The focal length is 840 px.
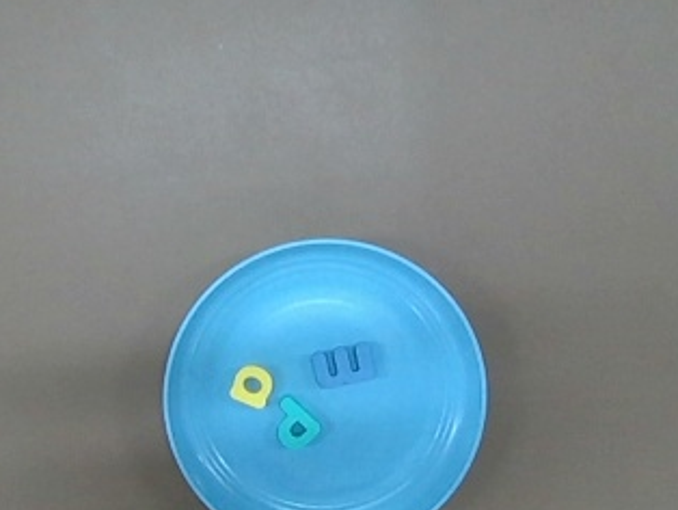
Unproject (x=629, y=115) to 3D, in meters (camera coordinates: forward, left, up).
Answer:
(0.541, -0.177, 0.085)

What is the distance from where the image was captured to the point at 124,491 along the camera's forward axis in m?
0.525

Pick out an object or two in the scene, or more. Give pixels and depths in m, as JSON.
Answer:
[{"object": "blue plate", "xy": [413, 482], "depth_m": 0.529}]

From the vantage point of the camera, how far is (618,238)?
545 millimetres

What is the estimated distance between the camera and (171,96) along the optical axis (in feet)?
1.682

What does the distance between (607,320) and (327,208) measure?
0.628ft

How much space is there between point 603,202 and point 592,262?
3.8 centimetres

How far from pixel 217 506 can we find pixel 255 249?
161 mm

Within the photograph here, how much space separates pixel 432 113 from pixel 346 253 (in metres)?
0.103

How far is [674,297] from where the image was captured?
55.1 centimetres

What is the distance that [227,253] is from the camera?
1.714 ft

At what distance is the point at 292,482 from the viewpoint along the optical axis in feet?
1.731

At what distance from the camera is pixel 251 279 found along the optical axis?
1.677 feet

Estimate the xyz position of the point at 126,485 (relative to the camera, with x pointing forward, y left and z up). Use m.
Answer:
(0.525, 0.138, -0.149)

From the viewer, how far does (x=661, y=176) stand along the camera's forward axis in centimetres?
54.5
